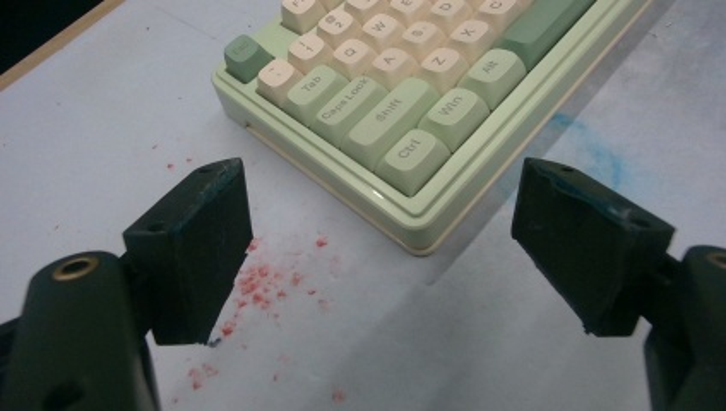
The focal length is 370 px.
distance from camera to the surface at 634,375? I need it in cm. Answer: 10.5
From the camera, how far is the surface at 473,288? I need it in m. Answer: 0.130
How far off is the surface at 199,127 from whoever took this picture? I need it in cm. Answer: 21.6
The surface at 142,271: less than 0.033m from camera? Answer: No
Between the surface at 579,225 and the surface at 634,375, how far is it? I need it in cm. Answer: 5.9
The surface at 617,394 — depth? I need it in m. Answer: 0.104
